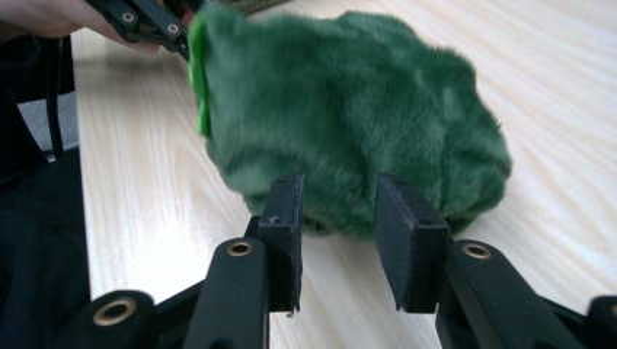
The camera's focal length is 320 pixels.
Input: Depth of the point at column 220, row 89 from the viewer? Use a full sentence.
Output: Measured from the camera, the point at column 220, row 89 is 5.3 inches away.
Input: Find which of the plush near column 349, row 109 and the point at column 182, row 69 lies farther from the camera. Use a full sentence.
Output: Of the plush near column 349, row 109 and the point at column 182, row 69, the more distant from the viewpoint is the point at column 182, row 69.
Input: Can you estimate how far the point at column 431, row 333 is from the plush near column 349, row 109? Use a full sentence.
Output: The plush near column 349, row 109 and the point at column 431, row 333 are 4.2 inches apart.
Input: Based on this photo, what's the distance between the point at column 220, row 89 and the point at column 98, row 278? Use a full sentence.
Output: The Euclidean distance from the point at column 220, row 89 to the point at column 98, row 278 measures 5.1 inches.
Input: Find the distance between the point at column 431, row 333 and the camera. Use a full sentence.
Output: From where the picture was taken, the point at column 431, row 333 is about 5.6 inches away.
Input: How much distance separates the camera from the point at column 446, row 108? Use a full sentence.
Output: From where the picture was taken, the point at column 446, row 108 is about 5.6 inches away.
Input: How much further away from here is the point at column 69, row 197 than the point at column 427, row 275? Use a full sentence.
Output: The difference in camera distance, the point at column 69, row 197 minus the point at column 427, row 275, is 9.5 inches.
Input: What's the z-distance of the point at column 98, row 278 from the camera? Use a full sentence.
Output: The z-distance from the camera to the point at column 98, row 278 is 6.9 inches.
